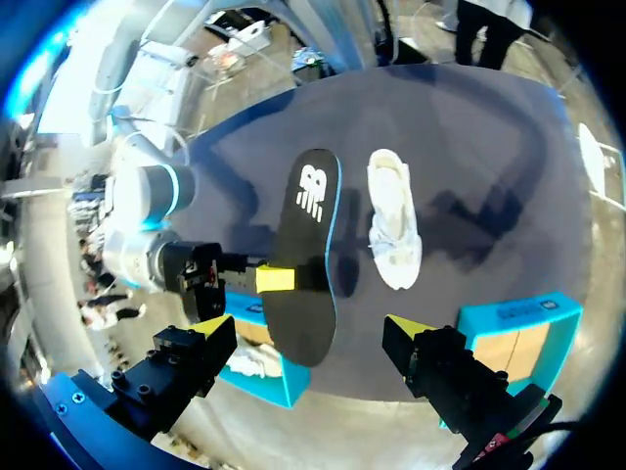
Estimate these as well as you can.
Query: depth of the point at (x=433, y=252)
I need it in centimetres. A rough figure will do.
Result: approx. 41 cm
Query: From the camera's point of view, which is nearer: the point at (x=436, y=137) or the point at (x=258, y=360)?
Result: the point at (x=436, y=137)
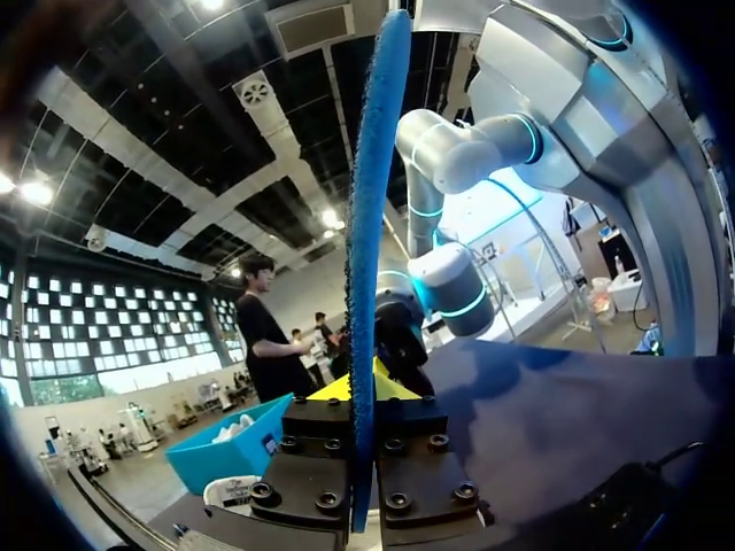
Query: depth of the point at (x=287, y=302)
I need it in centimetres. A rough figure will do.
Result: approx. 759 cm
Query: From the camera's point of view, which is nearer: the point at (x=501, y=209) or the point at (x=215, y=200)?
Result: the point at (x=501, y=209)
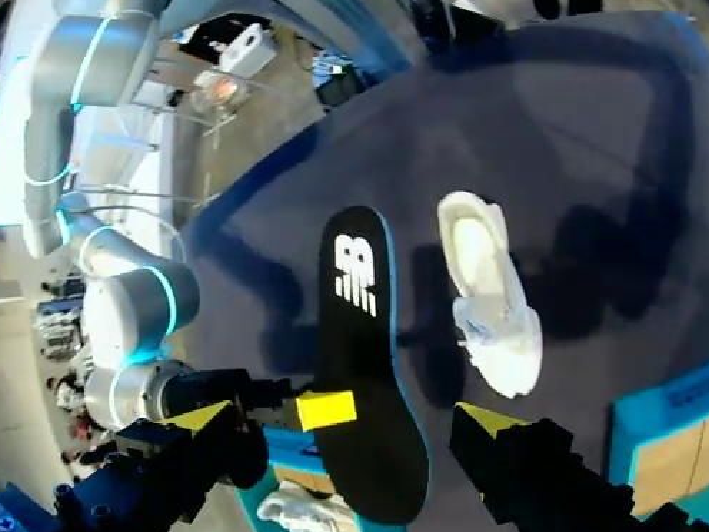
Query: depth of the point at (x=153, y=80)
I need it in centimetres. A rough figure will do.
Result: approx. 206 cm
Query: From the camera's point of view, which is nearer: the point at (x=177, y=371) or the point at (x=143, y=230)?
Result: the point at (x=177, y=371)
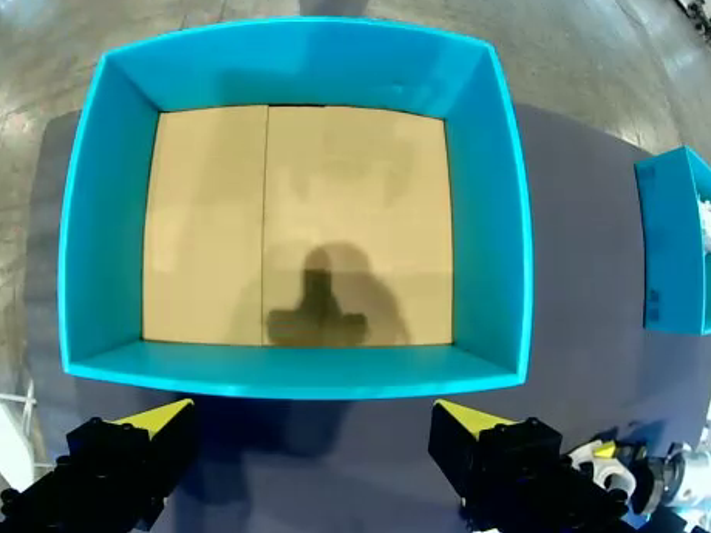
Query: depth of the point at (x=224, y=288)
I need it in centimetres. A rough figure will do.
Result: approx. 33 cm
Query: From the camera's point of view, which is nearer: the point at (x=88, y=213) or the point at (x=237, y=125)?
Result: the point at (x=88, y=213)
